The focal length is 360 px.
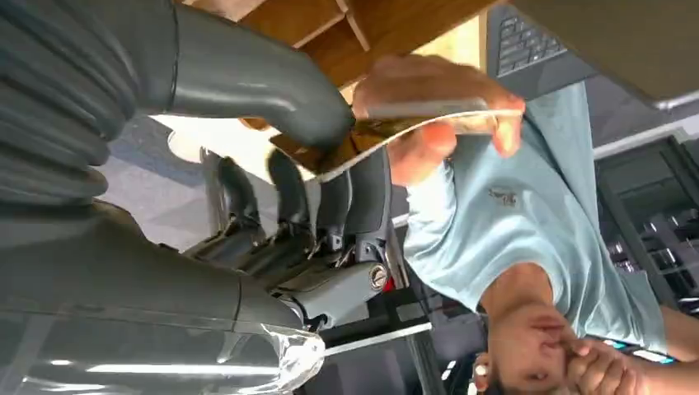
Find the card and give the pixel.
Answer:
(396, 125)

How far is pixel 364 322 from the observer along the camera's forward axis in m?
0.998
